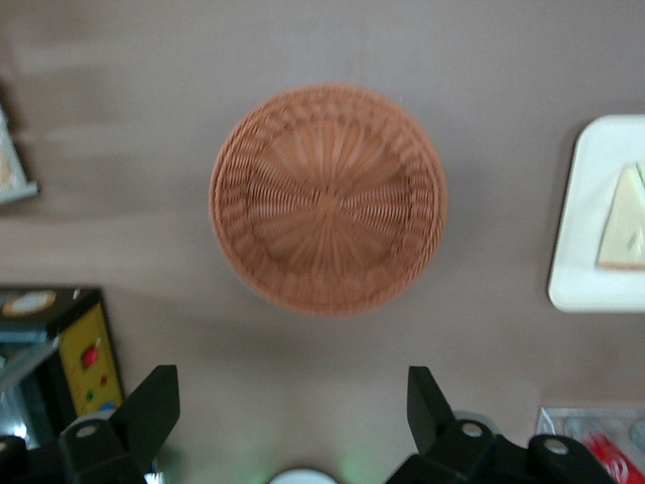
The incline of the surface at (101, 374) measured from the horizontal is 86°.
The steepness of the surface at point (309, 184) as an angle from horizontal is 5°.
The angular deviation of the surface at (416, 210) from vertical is 33°.
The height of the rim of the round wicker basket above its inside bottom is 4.8 centimeters.
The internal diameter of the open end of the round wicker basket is 27.5 centimeters.
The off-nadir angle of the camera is 19°.
